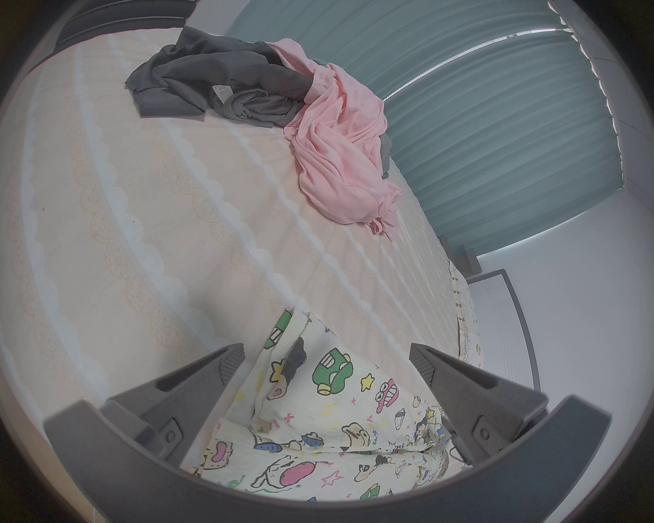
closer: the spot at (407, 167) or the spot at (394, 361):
The spot at (394, 361).
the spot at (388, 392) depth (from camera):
19.8 cm.
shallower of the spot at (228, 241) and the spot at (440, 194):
The spot at (228, 241).
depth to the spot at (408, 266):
44.6 cm.
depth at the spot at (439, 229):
148.8 cm.
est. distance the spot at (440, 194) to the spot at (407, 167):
36.4 cm.
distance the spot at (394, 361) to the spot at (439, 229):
163.2 cm.
